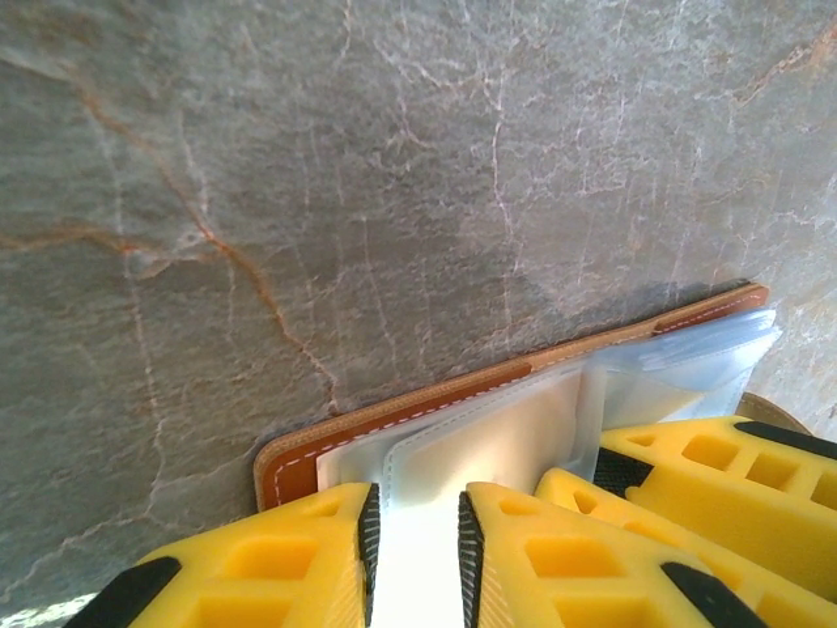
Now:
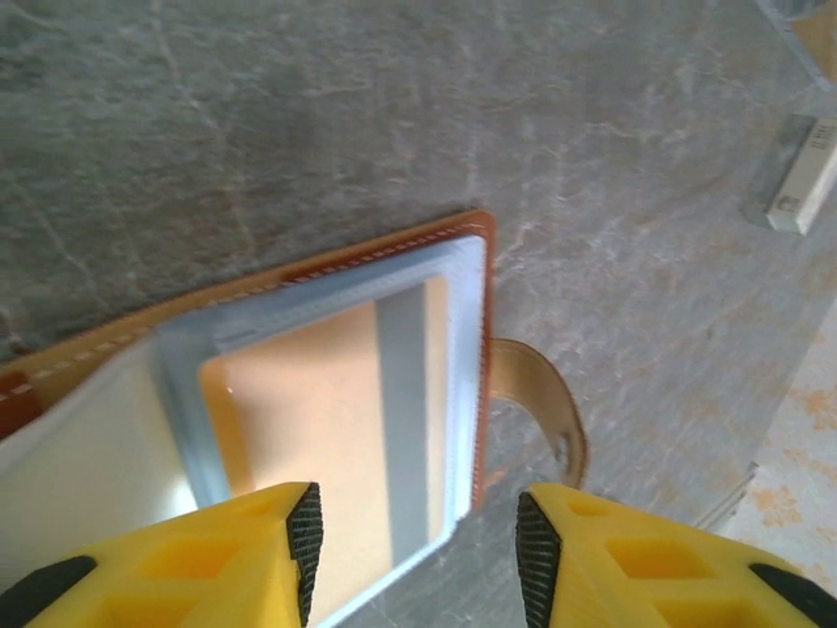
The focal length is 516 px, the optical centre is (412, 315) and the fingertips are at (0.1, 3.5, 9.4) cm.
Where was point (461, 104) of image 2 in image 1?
[684, 199]
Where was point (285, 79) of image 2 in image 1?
[568, 182]
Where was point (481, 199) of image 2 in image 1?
[679, 282]
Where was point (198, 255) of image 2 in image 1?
[470, 334]
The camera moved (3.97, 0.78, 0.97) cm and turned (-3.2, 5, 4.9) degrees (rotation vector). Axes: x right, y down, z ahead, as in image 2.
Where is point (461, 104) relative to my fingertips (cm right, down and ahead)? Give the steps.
In image 1: (684, 199)
Lens distortion: small
Corrected for the turn = (684, 199) rotated by (3.2, -5, -4.9) degrees = (621, 153)
Parallax in x = 621 − 461 = 160 px
Pixels from centre = 621 − 412 = 209 px
Depth = (focal length × move right − pixels from centre × move ahead) ÷ parallax = (516 × 3.97 − 209 × 0.97) ÷ 160 = (2048.52 − 202.73) ÷ 160 = 1845.79 ÷ 160 = 11.5 cm
Right of the camera = (x − centre x) × depth ÷ focal length = (461 − 412) × 11.5 ÷ 516 = 1.1 cm
Down from the camera = (y − centre y) × depth ÷ focal length = (104 − 315) × 11.5 ÷ 516 = -4.7 cm
Offset = (right, down, depth) − fingertips = (1.1, -4.7, 11.5) − (0.1, 3.5, 9.4) = (1.0, -8.2, 2.1) cm
Between the fingers? no
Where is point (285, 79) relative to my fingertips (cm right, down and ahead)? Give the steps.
In image 1: (568, 182)
Lens distortion: small
Corrected for the turn = (568, 182) rotated by (3.2, -5, -4.9) degrees = (509, 143)
Parallax in x = 509 − 285 = 224 px
Pixels from centre = 509 − 412 = 97 px
Depth = (focal length × move right − pixels from centre × move ahead) ÷ parallax = (516 × 3.97 − 97 × 0.97) ÷ 224 = (2048.52 − 94.09) ÷ 224 = 1954.43 ÷ 224 = 8.7 cm
Right of the camera = (x − centre x) × depth ÷ focal length = (285 − 412) × 8.7 ÷ 516 = -2.1 cm
Down from the camera = (y − centre y) × depth ÷ focal length = (79 − 315) × 8.7 ÷ 516 = -4.0 cm
Offset = (right, down, depth) − fingertips = (-2.1, -4.0, 8.7) − (0.1, 3.5, 9.4) = (-2.2, -7.5, -0.7) cm
Between the fingers? no
